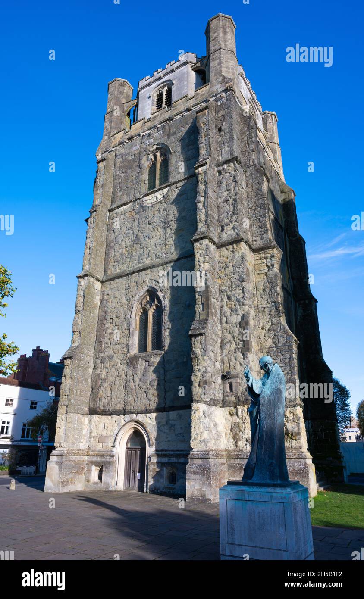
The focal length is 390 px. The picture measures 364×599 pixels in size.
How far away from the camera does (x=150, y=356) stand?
48.9 ft

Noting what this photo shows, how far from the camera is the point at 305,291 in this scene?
64.3 ft

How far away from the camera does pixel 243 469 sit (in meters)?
11.9

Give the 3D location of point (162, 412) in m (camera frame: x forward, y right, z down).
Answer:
(13.87, -0.69, 4.06)

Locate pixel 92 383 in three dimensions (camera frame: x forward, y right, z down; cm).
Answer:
(1634, -380, 356)

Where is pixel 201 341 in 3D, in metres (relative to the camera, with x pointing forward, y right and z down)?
(12.38, 0.62, 1.34)

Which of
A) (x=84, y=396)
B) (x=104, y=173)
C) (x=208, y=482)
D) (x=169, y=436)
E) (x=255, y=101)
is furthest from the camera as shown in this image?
(x=255, y=101)

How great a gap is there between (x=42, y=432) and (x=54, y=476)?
23.2 metres

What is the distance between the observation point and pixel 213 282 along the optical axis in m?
13.7

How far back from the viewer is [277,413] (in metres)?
5.41

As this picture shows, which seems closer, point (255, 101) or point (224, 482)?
point (224, 482)

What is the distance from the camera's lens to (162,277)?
15.8m

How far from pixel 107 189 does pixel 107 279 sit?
507cm

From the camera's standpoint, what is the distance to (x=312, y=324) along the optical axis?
1906 cm

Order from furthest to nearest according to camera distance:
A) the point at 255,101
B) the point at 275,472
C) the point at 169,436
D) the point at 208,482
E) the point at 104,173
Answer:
1. the point at 255,101
2. the point at 104,173
3. the point at 169,436
4. the point at 208,482
5. the point at 275,472

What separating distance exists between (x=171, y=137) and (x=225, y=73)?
12.0ft

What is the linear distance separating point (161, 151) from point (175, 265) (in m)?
6.90

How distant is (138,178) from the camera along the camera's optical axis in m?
19.1

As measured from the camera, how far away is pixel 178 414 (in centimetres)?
1342

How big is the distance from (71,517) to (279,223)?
16306 millimetres

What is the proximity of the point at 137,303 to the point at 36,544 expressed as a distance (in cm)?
1074

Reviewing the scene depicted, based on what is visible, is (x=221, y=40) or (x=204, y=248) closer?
(x=204, y=248)

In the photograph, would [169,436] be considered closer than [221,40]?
Yes
